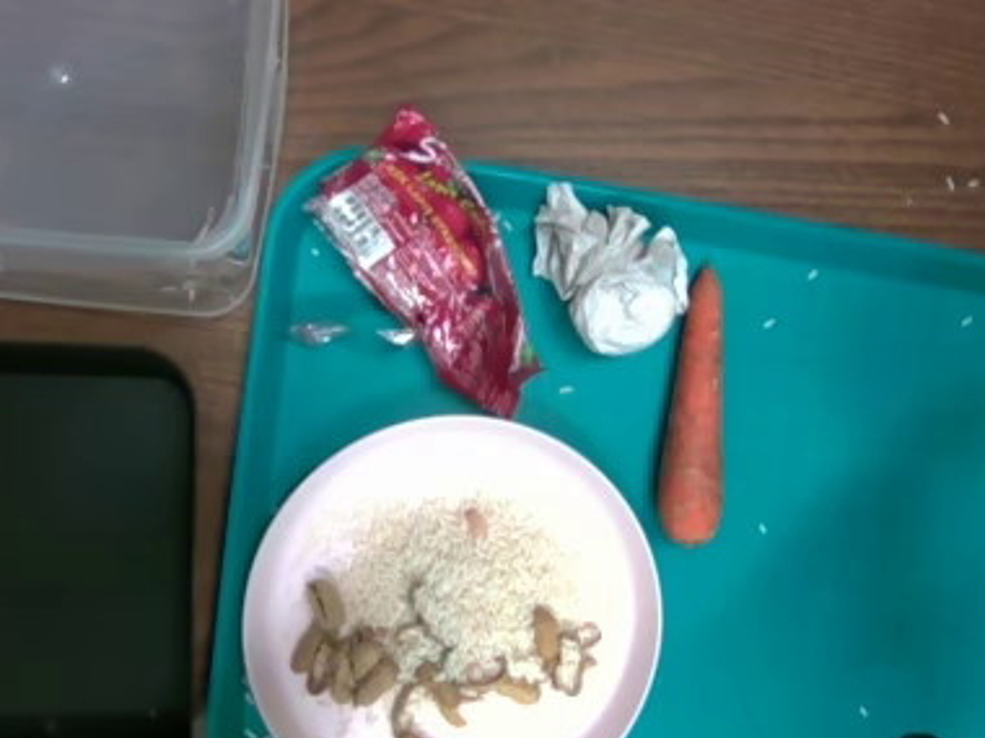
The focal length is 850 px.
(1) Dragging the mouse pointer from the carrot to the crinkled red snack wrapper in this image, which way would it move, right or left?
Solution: left
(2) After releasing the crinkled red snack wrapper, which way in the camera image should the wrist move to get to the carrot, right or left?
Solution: right
